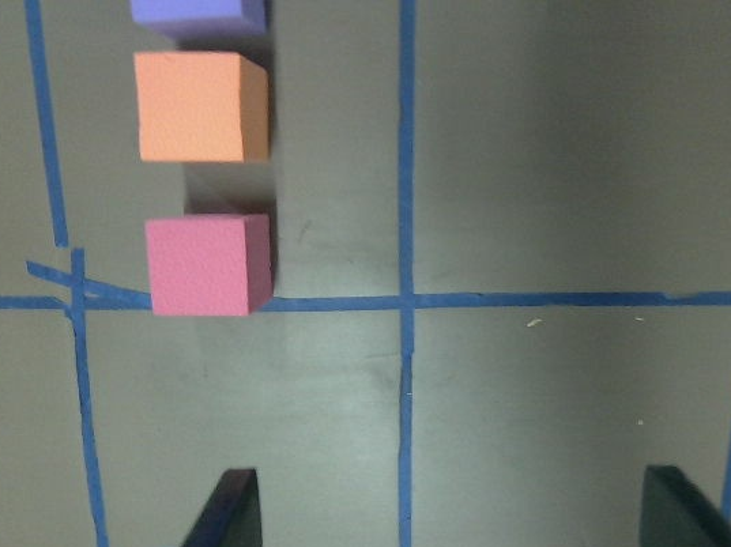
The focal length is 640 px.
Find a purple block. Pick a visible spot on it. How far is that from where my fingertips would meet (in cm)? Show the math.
Where the fingertips would meet: at (450, 479), depth ~ 15.9 cm
Purple block: at (217, 23), depth ~ 35.9 cm
Forward = object depth - fingertip depth = 35.9 - 15.9 = 20.0 cm
Right of the fingertips ~ -11.7 cm
Down from the fingertips ~ -20.8 cm
Total distance = sqrt(forward**2 + right**2 + down**2) = sqrt(20.0**2 + (-11.7)**2 + (-20.8)**2) = 31.1 cm
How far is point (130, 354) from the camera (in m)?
0.46
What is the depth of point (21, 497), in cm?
49.5
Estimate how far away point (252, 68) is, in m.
0.37
